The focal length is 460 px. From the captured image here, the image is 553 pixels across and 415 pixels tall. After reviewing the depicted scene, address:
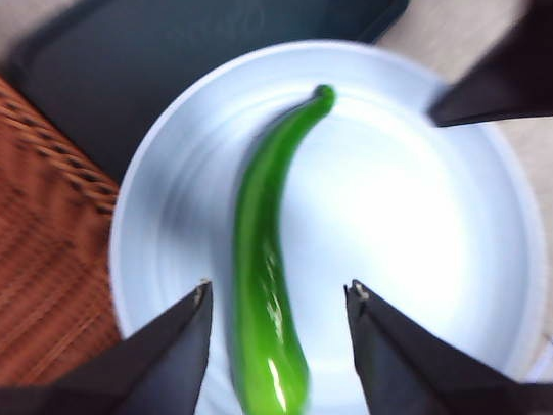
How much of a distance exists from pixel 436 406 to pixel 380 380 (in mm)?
27

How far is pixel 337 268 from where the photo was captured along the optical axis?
0.770 feet

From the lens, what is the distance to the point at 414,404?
86mm

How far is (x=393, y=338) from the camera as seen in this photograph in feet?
0.313

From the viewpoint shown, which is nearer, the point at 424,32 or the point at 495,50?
the point at 495,50

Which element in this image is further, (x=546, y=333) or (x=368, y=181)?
(x=546, y=333)

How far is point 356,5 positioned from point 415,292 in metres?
0.229

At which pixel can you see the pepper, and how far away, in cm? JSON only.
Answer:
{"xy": [269, 284], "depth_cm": 21.3}

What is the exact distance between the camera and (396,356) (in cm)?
9.3

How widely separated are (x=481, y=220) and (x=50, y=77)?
0.896 ft

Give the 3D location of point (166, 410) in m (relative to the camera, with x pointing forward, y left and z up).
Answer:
(0.094, 0.022, -0.041)

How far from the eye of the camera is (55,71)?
30.3 centimetres

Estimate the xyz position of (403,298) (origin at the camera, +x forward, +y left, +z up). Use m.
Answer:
(0.233, -0.064, -0.046)

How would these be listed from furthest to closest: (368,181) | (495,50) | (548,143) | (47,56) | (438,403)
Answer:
(548,143) > (47,56) > (368,181) > (495,50) > (438,403)

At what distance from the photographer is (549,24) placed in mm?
167

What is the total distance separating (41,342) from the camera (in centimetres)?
26.0

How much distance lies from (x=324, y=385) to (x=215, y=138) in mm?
131

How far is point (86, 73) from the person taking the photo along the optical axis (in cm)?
30.6
